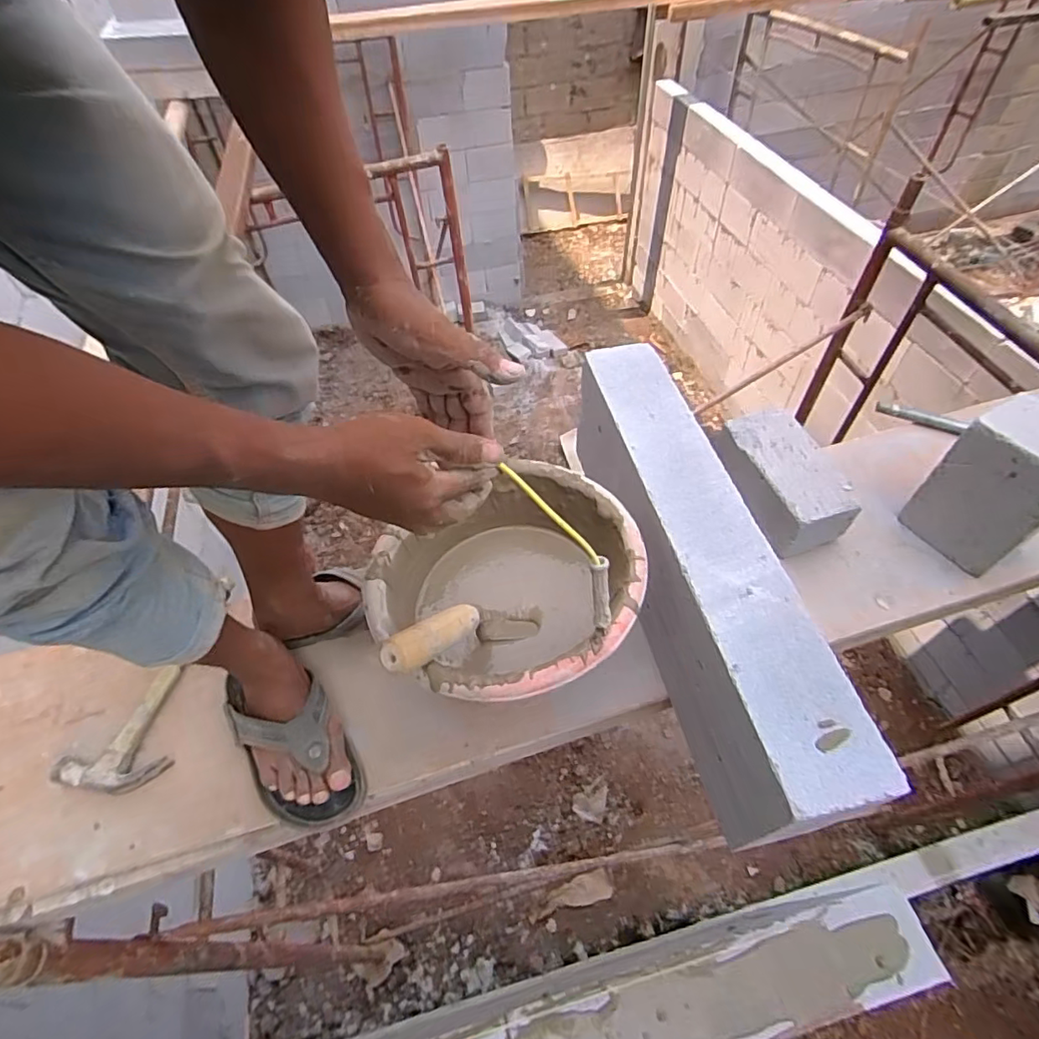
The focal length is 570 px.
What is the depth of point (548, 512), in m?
0.443
